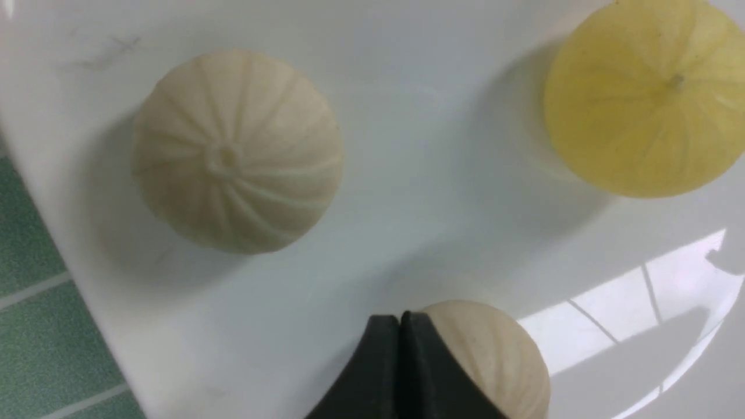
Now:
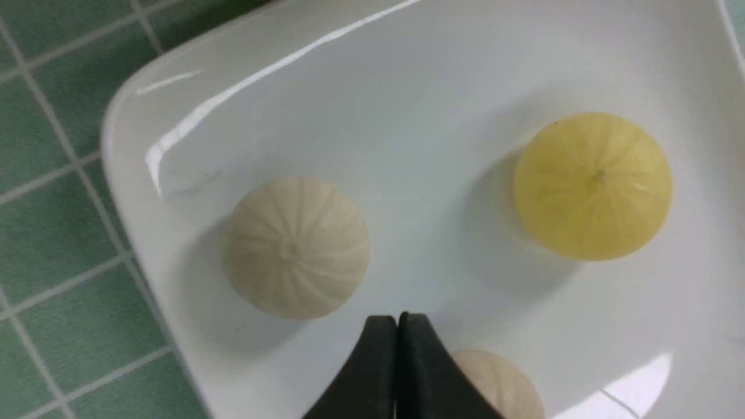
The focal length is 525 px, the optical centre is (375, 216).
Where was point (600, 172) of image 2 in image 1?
[677, 77]
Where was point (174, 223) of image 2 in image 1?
[69, 109]
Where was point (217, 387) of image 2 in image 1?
[136, 329]
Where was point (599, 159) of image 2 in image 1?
[677, 57]
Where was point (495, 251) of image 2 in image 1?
[508, 177]
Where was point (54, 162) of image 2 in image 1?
out of view
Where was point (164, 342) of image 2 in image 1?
[63, 267]
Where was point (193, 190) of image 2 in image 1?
[94, 62]
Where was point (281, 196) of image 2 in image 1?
[214, 79]
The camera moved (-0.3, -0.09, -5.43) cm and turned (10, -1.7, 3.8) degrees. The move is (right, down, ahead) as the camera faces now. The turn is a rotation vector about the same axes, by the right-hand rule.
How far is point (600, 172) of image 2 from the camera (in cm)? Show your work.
In image 1: (677, 77)
Lens distortion: small
With the camera's turn undone = (677, 77) rotated by (-10, 1.7, -3.8) degrees = (681, 150)
Disparity in x = 681 - 600 = 81 px
Pixels from centre = 681 - 375 = 306 px
Depth = (focal length * move right - pixels from centre * move ahead) / disparity = (525 * (-0.3) - 306 * (-5.43)) / 81 = (-157.5 - (-1661.58)) / 81 = 1504.08 / 81 = 18.6 cm
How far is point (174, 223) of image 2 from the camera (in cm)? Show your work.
In image 1: (69, 109)
Lens distortion: small
With the camera's turn undone = (69, 109) rotated by (-10, 1.7, -3.8) degrees = (91, 222)
Disparity in x = 91 - 174 = -83 px
Pixels from centre = 91 - 375 = -284 px
Depth = (focal length * move right - pixels from centre * move ahead) / disparity = (525 * (-0.3) - (-284) * (-5.43)) / (-83) = (-157.5 - 1542.12) / (-83) = -1699.62 / (-83) = 20.5 cm
